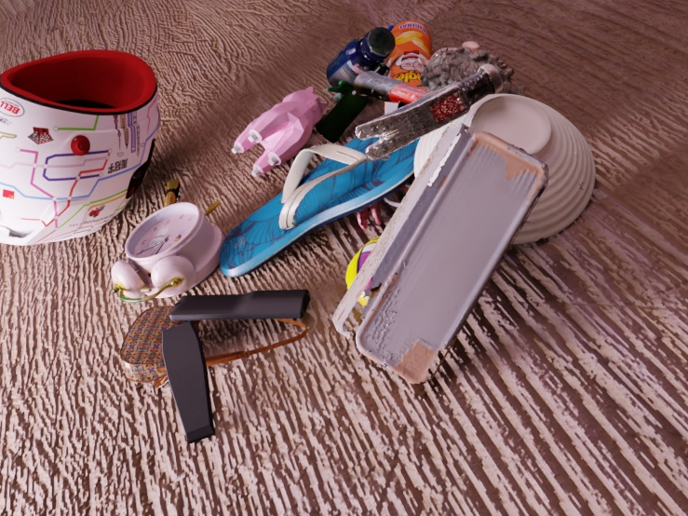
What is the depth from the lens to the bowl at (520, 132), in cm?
82.2
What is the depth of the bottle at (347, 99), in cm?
111.9
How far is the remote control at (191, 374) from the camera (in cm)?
81.2
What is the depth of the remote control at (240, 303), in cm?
87.5
